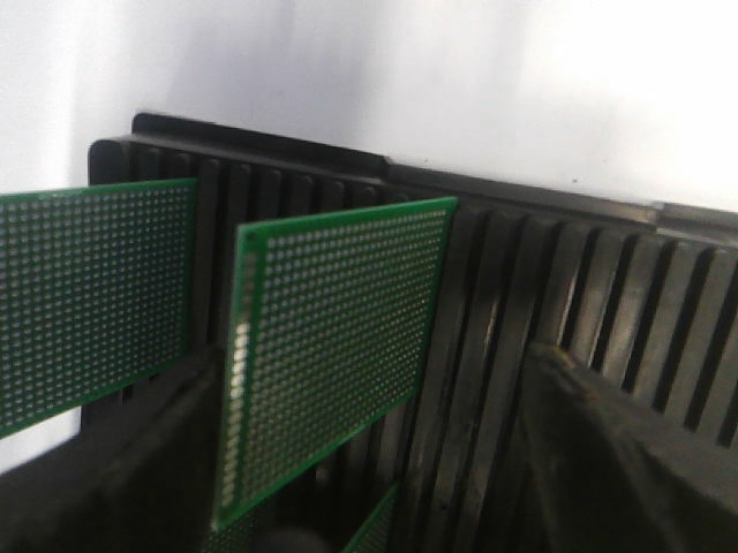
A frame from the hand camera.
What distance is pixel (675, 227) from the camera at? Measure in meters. 0.163 meters
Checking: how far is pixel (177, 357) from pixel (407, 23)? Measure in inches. 5.2 inches
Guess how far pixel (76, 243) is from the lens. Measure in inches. 5.5 inches
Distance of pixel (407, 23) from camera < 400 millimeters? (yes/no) Yes
